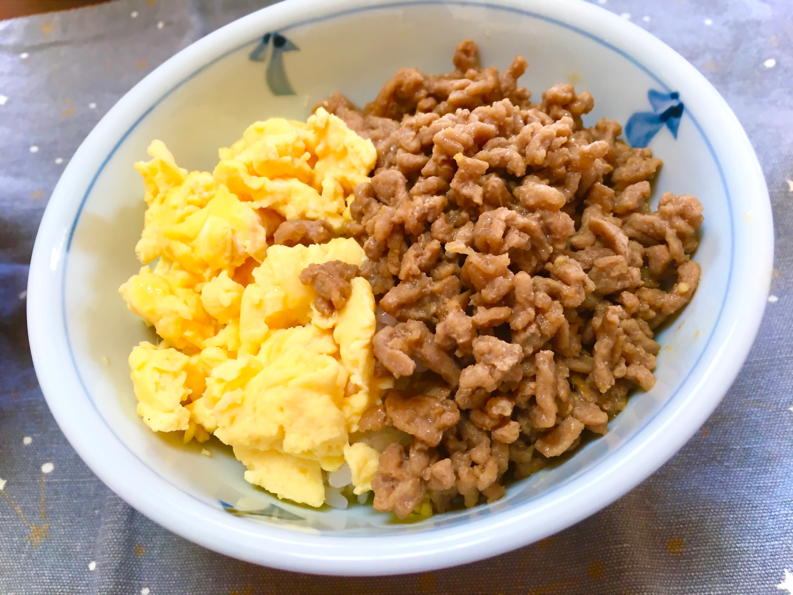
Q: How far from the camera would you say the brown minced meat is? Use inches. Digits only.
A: 5.3
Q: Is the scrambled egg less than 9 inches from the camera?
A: yes
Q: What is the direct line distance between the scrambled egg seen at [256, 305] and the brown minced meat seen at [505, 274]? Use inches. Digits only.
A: 2.1
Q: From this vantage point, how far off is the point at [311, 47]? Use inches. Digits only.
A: 7.3
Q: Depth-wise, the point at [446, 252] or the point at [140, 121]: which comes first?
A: point at [446, 252]
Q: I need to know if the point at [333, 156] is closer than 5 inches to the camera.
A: no
